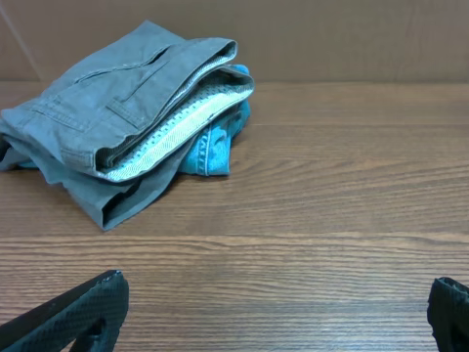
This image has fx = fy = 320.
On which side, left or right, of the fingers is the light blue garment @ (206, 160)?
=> left
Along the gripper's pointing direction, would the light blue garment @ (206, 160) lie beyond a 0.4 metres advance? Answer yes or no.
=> no
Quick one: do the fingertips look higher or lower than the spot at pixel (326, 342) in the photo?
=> higher
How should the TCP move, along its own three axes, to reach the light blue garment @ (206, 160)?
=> 0.085 metres left, 0.071 metres down, 0.263 metres forward
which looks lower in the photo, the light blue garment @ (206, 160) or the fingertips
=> the fingertips
